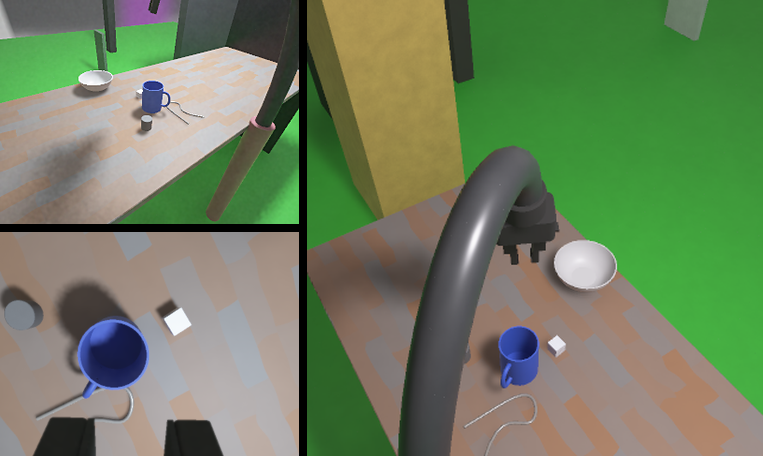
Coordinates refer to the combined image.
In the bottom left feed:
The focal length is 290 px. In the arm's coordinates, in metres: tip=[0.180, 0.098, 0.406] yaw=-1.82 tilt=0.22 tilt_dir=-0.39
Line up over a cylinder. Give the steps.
Cylinder: pixel (23, 314)
Going straight down, the gripper lands at: (125, 333)
Gap right in the image ≈ -0.139 m
Gap up in the image ≈ 0.024 m
Image right, in the arm's axes = (cos(yaw), sin(yaw)) = (cos(-1.82), sin(-1.82)) = (-0.247, -0.969)
Image up, in the arm's axes = (-sin(yaw), cos(yaw)) = (0.969, -0.247)
Move = gap right × image right + gap up × image up = -0.139 × (-0.247, -0.969) + 0.024 × (0.969, -0.247) = (0.058, 0.129) m
Goal = tip + move = (0.180, 0.098) + (0.058, 0.129) = (0.238, 0.227) m
Length of the move = √(0.058² + 0.129²) = 0.141 m
Lined up already (within 0.02 m)? 0.141 ≥ 0.02, so no
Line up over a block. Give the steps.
Block: pixel (175, 321)
Going straight down, the gripper lands at: (125, 333)
Gap right in the image ≈ 0.073 m
Gap up in the image ≈ 0.022 m
Image right, in the arm's axes = (cos(yaw), sin(yaw)) = (cos(-1.82), sin(-1.82)) = (-0.247, -0.969)
Image up, in the arm's axes = (-sin(yaw), cos(yaw)) = (0.969, -0.247)
Move = gap right × image right + gap up × image up = 0.073 × (-0.247, -0.969) + 0.022 × (0.969, -0.247) = (0.003, -0.076) m
Goal = tip + move = (0.180, 0.098) + (0.003, -0.076) = (0.183, 0.022) m
Length of the move = √(0.003² + (-0.076)²) = 0.076 m
Lined up already (within 0.02 m)? 0.076 ≥ 0.02, so no
